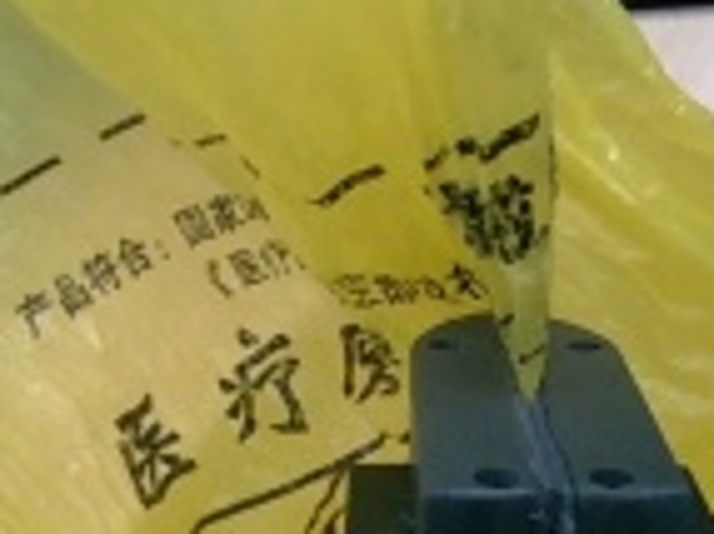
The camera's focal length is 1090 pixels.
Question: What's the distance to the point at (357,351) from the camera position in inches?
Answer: 5.7 inches.

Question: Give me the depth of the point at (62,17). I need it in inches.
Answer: 5.4 inches.

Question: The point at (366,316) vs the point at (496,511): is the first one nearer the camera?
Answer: No.

